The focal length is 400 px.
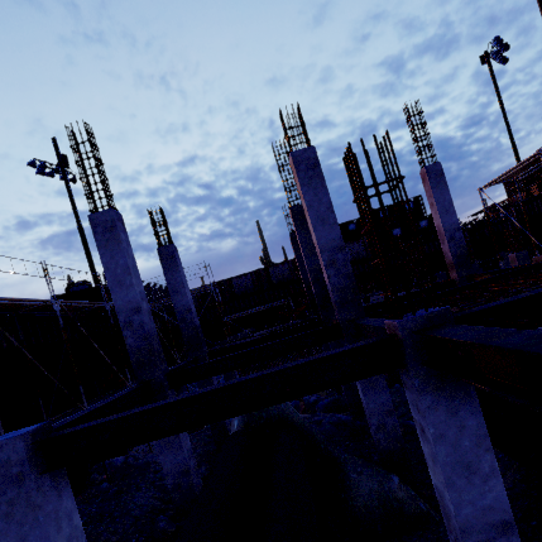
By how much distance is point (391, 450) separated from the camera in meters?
8.97

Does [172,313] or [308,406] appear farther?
[172,313]

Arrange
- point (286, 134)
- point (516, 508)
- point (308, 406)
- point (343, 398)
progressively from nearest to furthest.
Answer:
point (516, 508) → point (286, 134) → point (343, 398) → point (308, 406)

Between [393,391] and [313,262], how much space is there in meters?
7.66

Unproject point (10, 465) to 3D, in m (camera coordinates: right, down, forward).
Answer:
(-2.92, 2.20, 4.40)

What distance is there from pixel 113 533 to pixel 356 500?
19.7ft

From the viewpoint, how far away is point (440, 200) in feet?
47.8

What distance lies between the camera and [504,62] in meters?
31.7

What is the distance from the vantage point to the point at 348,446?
1282 centimetres

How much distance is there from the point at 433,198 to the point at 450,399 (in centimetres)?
1170

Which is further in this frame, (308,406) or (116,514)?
(308,406)

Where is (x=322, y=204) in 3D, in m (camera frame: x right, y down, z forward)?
(1.22, -1.51, 9.63)

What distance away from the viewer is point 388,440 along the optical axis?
9.00 metres

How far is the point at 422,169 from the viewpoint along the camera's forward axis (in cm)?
1494

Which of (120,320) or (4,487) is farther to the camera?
(120,320)

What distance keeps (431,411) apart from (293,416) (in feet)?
22.0

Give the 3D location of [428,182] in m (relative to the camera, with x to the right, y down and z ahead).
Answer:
(5.64, -3.07, 14.68)

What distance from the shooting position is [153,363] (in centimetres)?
942

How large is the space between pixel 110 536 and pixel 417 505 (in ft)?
23.7

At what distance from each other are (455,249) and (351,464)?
8.79 meters

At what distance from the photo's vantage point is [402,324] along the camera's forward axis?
4.38 m

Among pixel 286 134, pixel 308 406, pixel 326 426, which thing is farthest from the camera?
pixel 308 406

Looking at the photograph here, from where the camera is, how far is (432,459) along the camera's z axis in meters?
4.43
